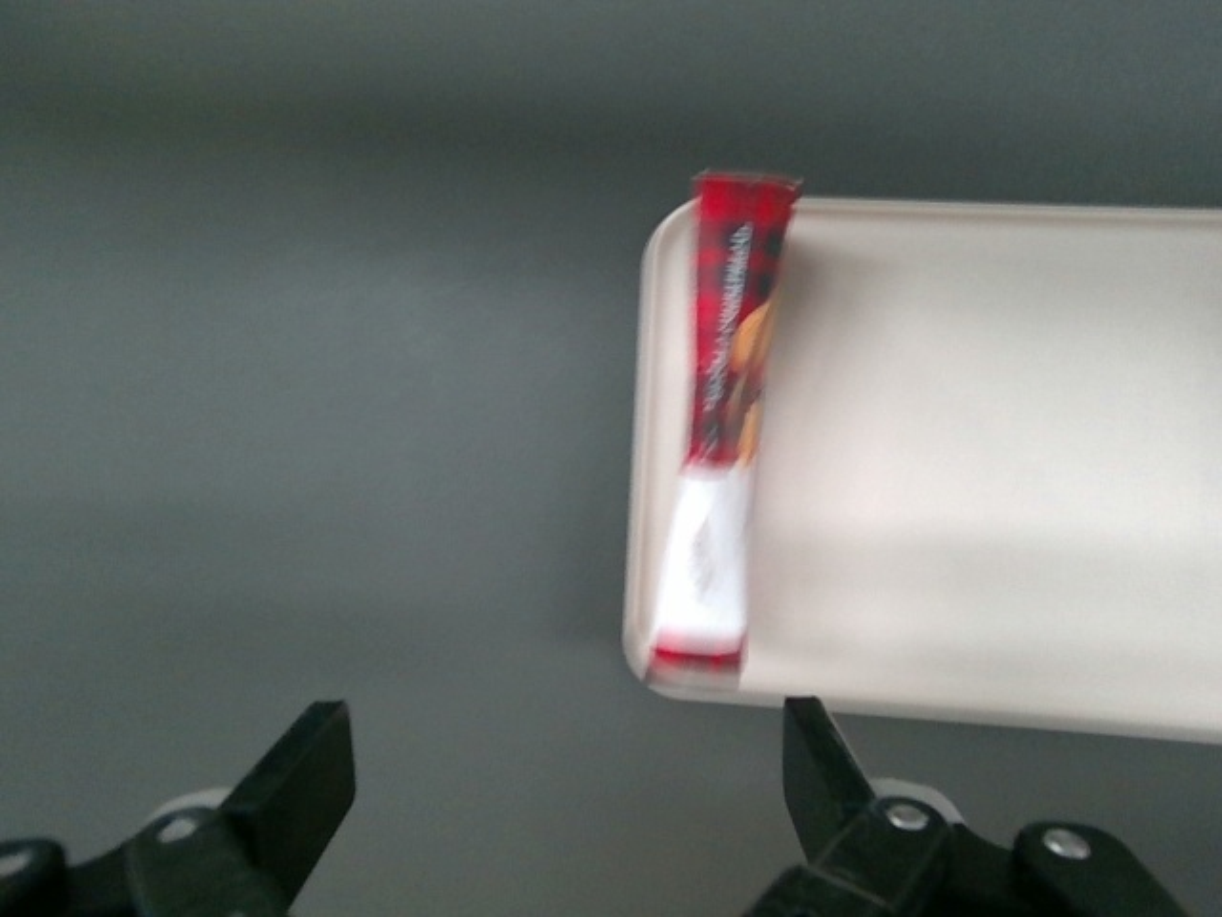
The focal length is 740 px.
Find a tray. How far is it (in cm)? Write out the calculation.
Pixel: (986, 516)
Opposite edges: (938, 717), (979, 204)
Span in pixels = sqrt((979 - 938)**2 + (717 - 204)**2) = 515 px
Physical span ~ 27.5 cm
Distance = focal length * physical span / span in pixels = 740 * 27.5 / 515 = 39.5 cm
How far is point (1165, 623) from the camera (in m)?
0.391
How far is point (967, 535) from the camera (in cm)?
39.7
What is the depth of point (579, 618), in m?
0.424
